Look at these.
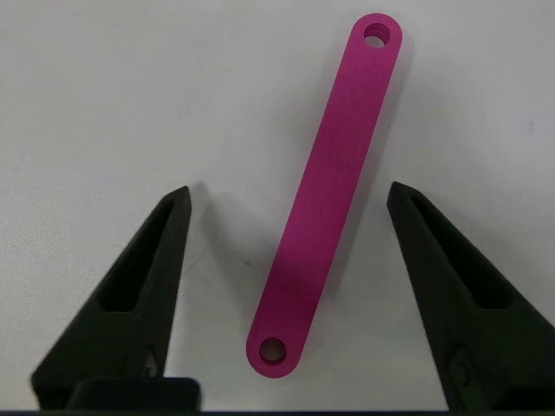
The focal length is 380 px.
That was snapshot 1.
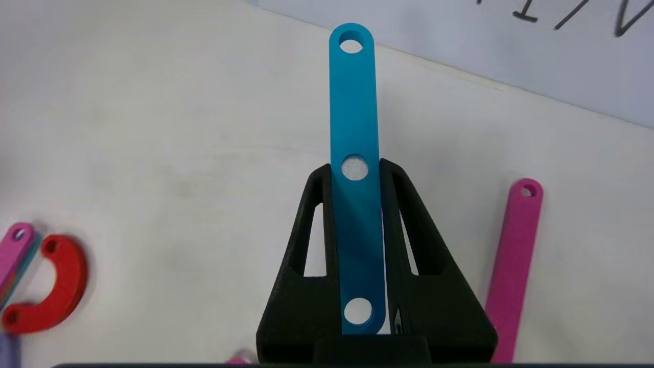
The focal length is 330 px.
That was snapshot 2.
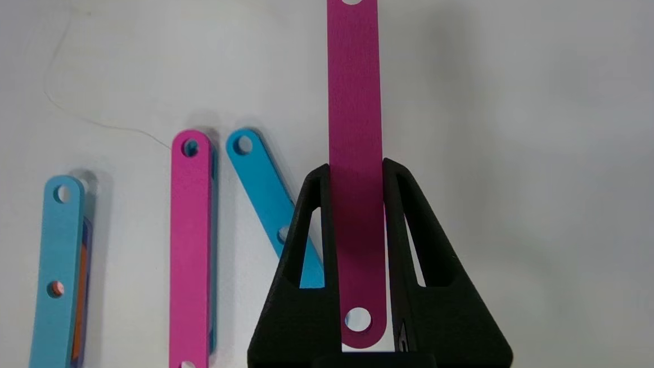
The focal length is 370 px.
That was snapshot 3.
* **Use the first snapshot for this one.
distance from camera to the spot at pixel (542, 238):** 5 in
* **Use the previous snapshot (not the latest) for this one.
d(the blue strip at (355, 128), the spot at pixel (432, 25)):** 6 in
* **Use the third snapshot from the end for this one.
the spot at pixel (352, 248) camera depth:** 5 in
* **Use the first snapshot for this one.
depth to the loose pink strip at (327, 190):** 5 in
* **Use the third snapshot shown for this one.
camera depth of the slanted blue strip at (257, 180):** 7 in
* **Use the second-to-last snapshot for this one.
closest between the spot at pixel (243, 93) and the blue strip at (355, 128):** the blue strip at (355, 128)
